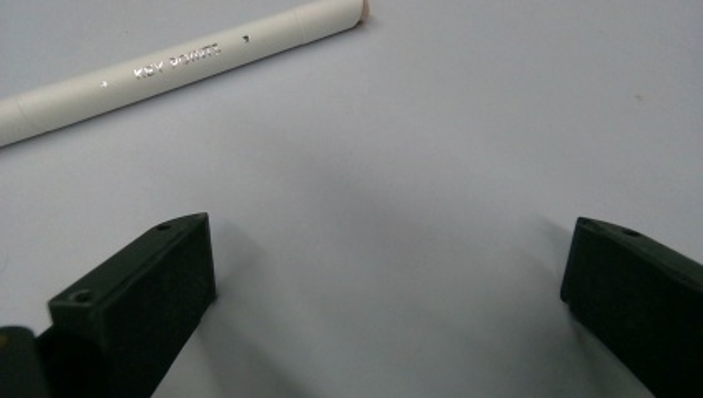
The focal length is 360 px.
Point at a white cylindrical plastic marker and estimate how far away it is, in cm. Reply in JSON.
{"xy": [57, 105], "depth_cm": 11.2}
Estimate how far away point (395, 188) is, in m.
0.109
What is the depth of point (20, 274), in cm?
9.8
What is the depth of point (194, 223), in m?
0.075
